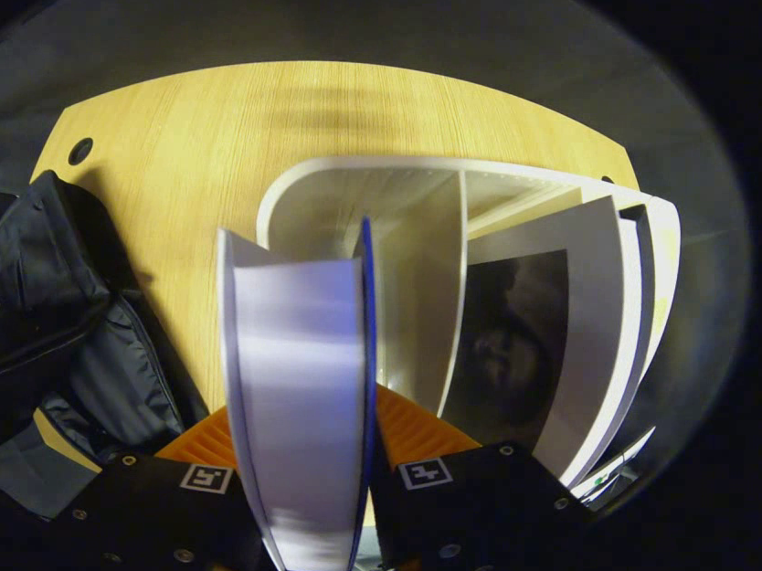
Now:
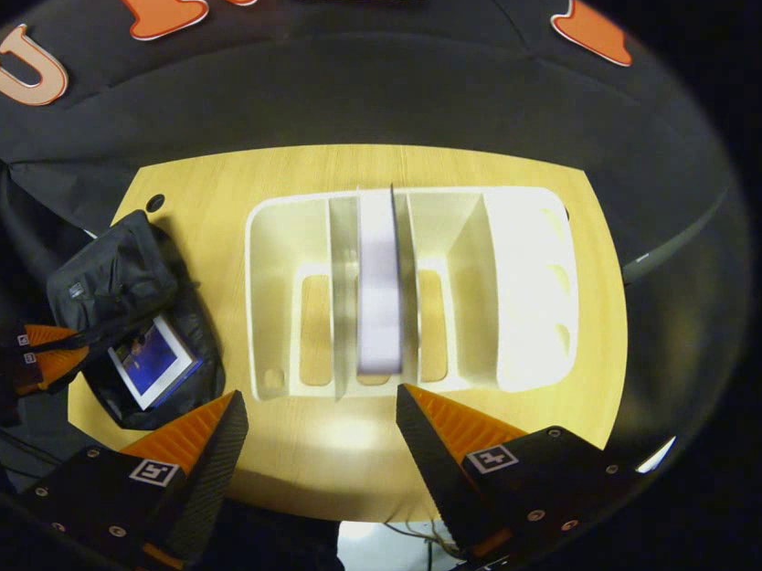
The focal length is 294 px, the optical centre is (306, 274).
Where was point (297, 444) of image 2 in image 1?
hidden
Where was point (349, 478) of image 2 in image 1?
hidden
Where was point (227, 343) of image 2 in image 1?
[200, 353]
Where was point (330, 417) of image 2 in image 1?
hidden
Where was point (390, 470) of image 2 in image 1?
hidden
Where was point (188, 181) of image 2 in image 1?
[126, 115]
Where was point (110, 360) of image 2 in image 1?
[58, 383]
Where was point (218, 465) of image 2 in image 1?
on the gripper
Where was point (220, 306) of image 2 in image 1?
[182, 302]
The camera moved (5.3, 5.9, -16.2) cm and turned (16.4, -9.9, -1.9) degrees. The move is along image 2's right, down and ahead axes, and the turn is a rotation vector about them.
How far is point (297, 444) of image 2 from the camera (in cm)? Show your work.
In image 1: hidden, so can't triangulate
Depth by eye ~ 35.7 cm
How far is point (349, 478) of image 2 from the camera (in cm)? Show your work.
In image 1: hidden, so can't triangulate
Depth by eye ~ 32.1 cm
